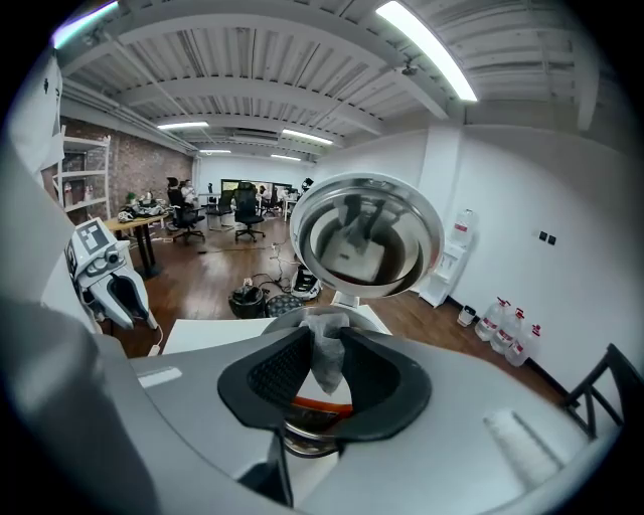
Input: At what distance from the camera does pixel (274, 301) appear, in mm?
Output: 1238 mm
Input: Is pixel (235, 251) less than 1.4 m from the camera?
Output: Nope
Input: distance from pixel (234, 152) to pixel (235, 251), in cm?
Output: 437.3 cm
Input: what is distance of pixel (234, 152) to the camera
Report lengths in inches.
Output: 170.0 in
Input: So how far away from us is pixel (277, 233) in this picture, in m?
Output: 3.639 m
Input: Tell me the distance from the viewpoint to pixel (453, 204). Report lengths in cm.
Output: 175.1 cm
